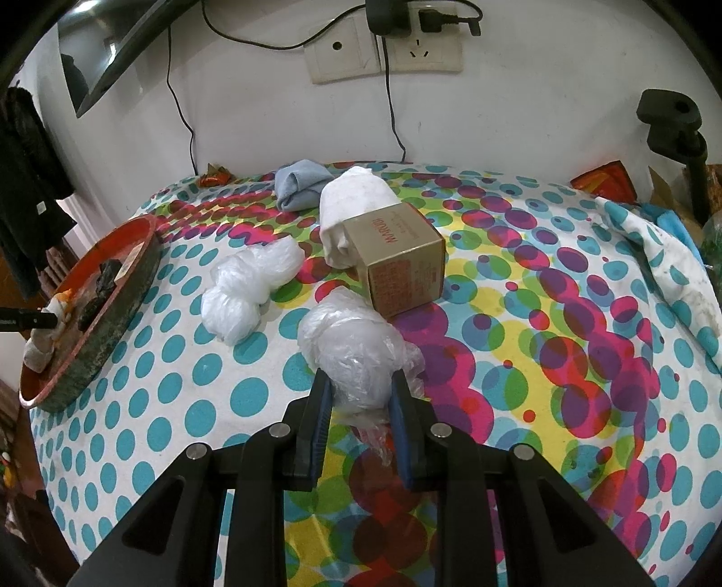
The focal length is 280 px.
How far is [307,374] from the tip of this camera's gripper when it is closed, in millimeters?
34

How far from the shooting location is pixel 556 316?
0.14m

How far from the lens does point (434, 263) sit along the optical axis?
0.453 ft

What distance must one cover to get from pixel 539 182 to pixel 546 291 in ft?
0.57

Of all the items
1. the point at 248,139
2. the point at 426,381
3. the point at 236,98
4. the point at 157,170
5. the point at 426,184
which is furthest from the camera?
the point at 157,170

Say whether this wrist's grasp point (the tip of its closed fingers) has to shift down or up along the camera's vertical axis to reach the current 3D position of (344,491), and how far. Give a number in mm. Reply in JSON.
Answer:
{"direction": "down", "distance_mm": 44}

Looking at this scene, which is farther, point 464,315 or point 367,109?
point 367,109

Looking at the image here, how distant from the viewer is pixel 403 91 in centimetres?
23.1

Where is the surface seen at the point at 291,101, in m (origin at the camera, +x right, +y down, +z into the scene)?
(-0.088, -0.261, 0.274)

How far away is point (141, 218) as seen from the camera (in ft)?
0.97

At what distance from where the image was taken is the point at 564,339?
0.13 metres

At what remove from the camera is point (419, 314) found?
158 mm

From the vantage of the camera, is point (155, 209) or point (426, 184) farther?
point (155, 209)

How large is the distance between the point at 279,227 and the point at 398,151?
0.17 m

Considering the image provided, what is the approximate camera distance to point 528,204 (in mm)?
213

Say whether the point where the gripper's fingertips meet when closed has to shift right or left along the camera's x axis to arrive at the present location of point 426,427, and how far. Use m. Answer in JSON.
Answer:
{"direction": "right", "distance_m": 0.019}

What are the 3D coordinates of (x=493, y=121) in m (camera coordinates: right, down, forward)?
(0.141, -0.196, 0.220)

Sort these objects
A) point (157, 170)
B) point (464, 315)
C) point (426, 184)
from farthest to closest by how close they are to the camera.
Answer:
1. point (157, 170)
2. point (426, 184)
3. point (464, 315)

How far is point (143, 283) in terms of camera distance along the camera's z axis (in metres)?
0.22

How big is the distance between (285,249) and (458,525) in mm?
163

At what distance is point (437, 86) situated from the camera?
213 millimetres

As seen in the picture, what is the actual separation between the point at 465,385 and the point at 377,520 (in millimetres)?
75

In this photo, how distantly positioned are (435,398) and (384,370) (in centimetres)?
3.5

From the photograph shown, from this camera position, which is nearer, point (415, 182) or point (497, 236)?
point (497, 236)

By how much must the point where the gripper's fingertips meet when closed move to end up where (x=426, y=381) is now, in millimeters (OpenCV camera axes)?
(31, 0, 1)

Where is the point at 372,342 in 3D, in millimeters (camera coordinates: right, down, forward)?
(5, 14, 110)

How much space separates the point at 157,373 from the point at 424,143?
13.52 inches
